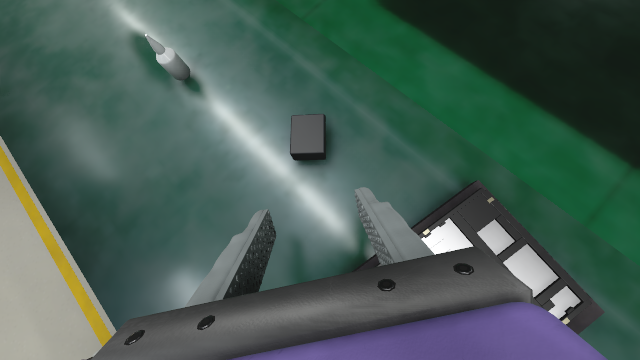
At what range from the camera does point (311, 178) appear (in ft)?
0.934

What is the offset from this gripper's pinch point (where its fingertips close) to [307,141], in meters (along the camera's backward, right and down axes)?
(-0.087, -0.010, -0.070)

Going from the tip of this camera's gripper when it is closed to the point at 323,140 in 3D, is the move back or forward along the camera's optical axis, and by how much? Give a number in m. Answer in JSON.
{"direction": "forward", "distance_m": 0.086}

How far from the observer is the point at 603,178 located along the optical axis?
0.253 meters

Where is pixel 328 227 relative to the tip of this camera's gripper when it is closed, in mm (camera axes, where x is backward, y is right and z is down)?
(-84, 14, 28)

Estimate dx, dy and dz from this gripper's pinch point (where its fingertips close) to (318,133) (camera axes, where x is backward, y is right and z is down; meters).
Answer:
(-0.088, 0.003, -0.079)

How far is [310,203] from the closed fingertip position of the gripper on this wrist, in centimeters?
9.3

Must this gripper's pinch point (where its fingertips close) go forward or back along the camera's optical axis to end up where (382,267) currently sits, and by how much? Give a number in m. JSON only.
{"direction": "back", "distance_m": 0.113}

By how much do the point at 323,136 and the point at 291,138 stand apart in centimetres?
3.7

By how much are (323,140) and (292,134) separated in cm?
3.7

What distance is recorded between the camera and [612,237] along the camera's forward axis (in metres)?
0.238

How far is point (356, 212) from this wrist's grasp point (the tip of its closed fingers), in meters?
0.097

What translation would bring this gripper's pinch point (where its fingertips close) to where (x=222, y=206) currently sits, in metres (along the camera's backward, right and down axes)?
(-0.103, -0.114, 0.006)

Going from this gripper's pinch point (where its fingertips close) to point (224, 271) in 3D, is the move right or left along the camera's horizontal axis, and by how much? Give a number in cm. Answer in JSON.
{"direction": "left", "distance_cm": 3.9}

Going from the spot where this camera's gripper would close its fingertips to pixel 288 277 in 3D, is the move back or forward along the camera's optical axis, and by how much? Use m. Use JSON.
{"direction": "forward", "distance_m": 0.075}

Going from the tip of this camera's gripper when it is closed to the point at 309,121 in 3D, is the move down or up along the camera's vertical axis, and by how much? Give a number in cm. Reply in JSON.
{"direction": "up", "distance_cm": 9.4}

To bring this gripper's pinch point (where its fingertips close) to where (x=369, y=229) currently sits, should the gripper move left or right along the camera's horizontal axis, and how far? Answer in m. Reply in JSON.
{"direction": "right", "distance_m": 0.033}

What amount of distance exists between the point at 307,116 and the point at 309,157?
0.048 metres

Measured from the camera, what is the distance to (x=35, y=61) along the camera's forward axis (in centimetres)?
37.9

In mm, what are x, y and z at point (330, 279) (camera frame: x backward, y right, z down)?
(-71, 3, 30)
